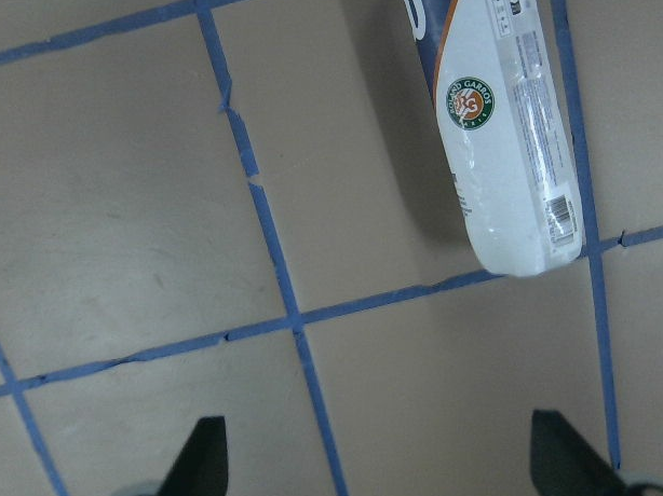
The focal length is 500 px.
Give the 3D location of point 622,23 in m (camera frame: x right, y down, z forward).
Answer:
(0.202, -0.156, 0.338)

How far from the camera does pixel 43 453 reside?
43.1 centimetres

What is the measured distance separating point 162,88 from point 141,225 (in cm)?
10.1

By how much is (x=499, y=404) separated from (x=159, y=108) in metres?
0.357

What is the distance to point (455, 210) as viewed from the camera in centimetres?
37.4

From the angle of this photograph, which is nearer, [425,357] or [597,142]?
[597,142]

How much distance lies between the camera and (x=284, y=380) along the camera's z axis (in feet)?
1.354

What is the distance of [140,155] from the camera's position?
362 mm

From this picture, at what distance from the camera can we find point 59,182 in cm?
36.7

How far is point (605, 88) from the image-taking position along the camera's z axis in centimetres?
35.0

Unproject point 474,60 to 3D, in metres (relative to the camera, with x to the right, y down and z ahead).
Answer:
(0.081, -0.106, 0.280)

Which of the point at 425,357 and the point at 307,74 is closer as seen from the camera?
the point at 307,74

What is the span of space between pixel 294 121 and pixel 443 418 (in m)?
0.274

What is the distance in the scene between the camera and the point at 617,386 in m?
0.416

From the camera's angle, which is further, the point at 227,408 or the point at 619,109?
the point at 227,408

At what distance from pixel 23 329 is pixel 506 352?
1.272ft

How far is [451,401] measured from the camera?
0.419m

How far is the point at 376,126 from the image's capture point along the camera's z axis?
0.357 metres

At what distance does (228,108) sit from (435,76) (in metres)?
0.146

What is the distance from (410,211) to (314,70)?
123 mm

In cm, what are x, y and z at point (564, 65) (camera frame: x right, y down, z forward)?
(16.4, -12.9, 34.6)
